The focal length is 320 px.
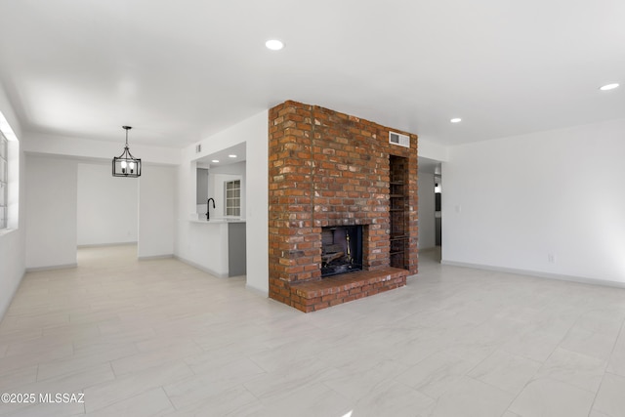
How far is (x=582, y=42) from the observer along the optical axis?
241 centimetres

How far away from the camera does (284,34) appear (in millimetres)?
2285

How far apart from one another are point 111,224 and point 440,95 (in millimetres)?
10002

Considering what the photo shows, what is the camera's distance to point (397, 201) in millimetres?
5531

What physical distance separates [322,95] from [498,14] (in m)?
1.81

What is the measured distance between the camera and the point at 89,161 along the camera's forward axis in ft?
20.4

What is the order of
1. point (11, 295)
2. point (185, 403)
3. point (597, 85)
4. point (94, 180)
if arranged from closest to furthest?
point (185, 403) → point (597, 85) → point (11, 295) → point (94, 180)

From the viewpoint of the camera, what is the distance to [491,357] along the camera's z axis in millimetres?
2424

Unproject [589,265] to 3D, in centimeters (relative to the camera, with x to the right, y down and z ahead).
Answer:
(411, 84, 478)

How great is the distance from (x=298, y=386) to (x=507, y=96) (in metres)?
3.61

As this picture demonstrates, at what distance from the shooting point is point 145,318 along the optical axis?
332 centimetres

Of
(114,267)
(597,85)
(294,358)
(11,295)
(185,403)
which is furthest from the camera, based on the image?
(114,267)

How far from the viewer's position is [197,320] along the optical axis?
325 cm

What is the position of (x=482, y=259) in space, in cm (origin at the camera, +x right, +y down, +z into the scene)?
(315, 94, 595)

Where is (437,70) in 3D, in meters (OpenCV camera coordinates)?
(1.13, -1.24, 2.90)

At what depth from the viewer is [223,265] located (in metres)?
5.29

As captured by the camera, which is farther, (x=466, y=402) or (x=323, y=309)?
(x=323, y=309)

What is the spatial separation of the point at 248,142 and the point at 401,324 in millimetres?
3012

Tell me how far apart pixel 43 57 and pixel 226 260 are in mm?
3505

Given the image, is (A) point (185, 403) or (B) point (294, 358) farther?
(B) point (294, 358)

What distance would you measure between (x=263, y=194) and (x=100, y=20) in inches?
94.1

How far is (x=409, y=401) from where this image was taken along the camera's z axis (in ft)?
6.18
